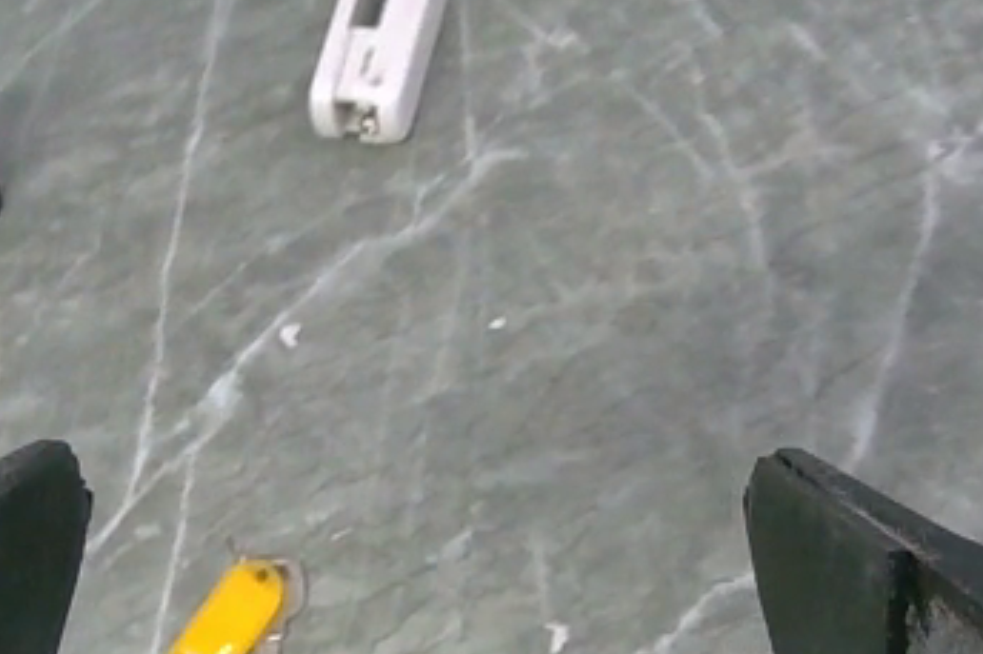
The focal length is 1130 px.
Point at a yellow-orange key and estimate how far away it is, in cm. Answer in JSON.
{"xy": [244, 606], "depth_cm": 35.8}
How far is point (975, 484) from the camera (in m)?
0.36
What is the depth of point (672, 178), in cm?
43.1
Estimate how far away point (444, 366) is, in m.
0.40
